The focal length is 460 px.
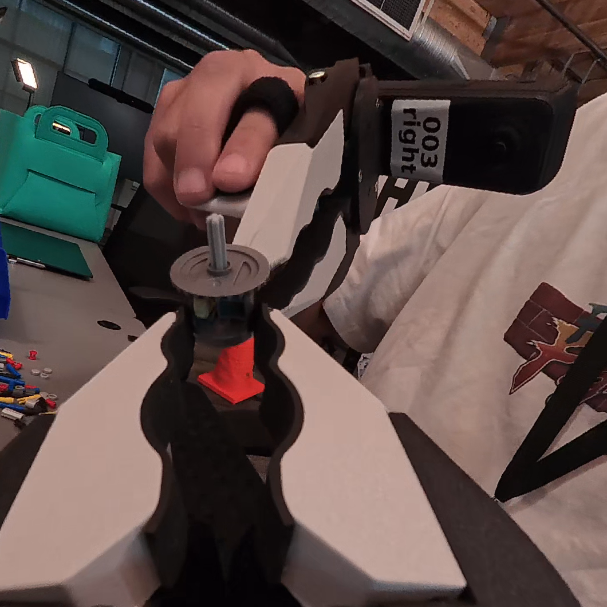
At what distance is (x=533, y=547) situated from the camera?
0.071 m

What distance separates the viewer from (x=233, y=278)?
0.428 ft

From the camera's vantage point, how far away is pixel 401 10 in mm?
3938

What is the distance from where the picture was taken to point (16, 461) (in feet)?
0.238

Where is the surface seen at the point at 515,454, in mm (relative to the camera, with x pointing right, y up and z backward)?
(131, -99, -309)

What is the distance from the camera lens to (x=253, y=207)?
0.161 metres

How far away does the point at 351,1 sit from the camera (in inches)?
152.22

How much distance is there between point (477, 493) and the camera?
8.0 centimetres

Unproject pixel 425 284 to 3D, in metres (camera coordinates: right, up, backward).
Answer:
(0.105, 0.012, -0.446)

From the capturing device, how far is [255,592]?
238 mm

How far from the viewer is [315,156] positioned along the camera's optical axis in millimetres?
180

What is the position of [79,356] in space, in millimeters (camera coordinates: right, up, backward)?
(-262, -62, -499)
